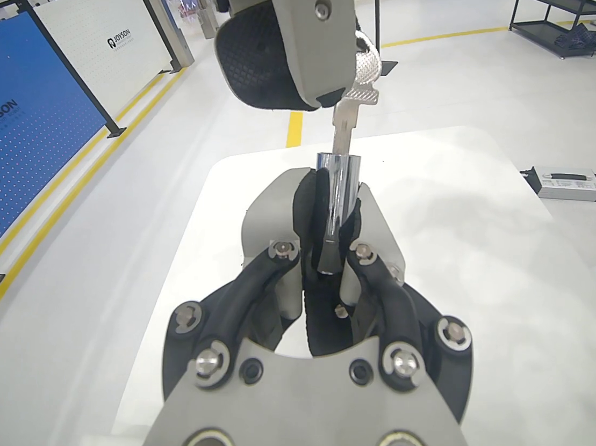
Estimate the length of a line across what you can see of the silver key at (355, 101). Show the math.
True span: about 4.5 cm
Edge pixels: (341, 154), (372, 45)
Span in pixels = sqrt((372 - 341)^2 + (154 - 45)^2) = 113 px
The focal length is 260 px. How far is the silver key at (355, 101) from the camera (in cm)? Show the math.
Depth = focal length * true span / span in pixels = 260 * 4.5 / 113 = 10.4 cm
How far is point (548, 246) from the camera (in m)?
0.333
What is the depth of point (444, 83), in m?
1.981
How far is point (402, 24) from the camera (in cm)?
316.6
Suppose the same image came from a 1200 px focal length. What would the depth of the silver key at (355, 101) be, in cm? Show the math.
Depth = focal length * true span / span in pixels = 1200 * 4.5 / 113 = 47.8 cm
